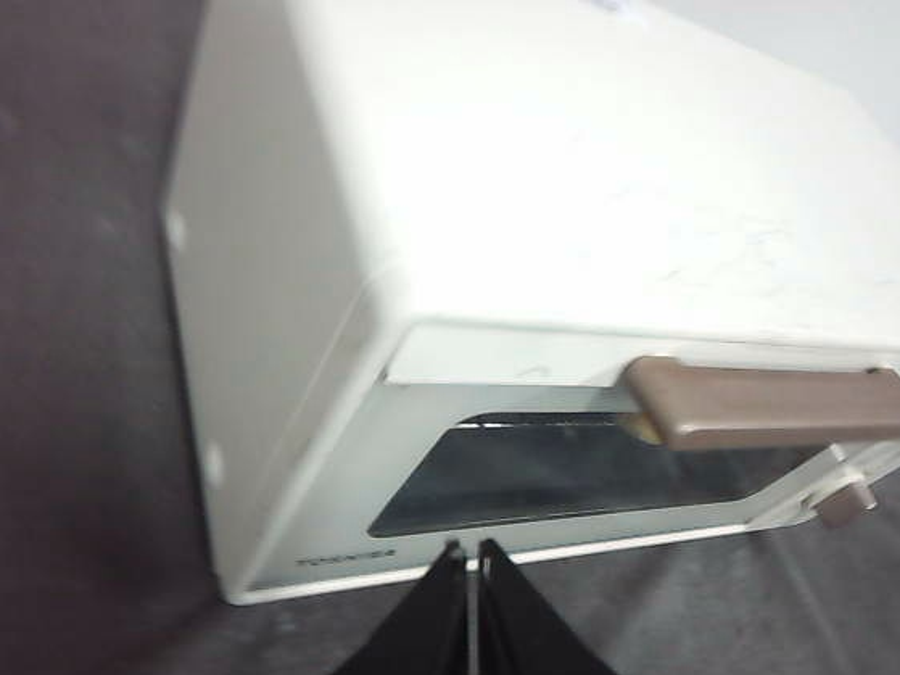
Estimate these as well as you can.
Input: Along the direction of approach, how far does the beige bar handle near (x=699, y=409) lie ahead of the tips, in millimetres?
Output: The beige bar handle near (x=699, y=409) lies ahead of the gripper tips, along the gripper axis, by 75 millimetres.
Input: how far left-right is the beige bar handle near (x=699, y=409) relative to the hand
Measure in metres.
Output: The TCP must translate sideways to align with the beige bar handle near (x=699, y=409), by 0.063 metres to the right.
